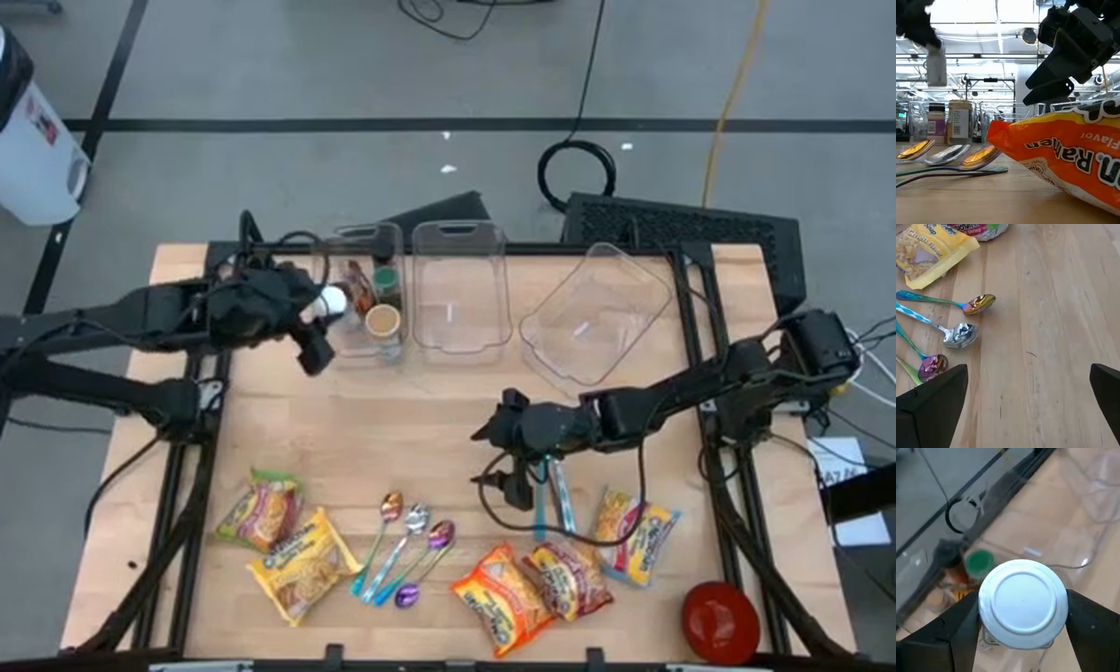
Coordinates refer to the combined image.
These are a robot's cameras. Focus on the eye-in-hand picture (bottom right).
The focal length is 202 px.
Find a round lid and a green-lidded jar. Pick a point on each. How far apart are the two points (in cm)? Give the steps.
Round lid: pixel (1022, 603), depth ~ 9.3 cm
Green-lidded jar: pixel (979, 562), depth ~ 28.9 cm
Gap in the image plane ~ 4.4 cm
Depth gap = 28.9 - 9.3 = 19.6 cm
Distance = sqrt(gap in the image plane**2 + depth gap**2) = sqrt(4.4**2 + 19.6**2) = 20.1 cm
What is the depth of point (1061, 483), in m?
0.52
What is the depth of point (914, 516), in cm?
188.6
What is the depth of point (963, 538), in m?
0.44
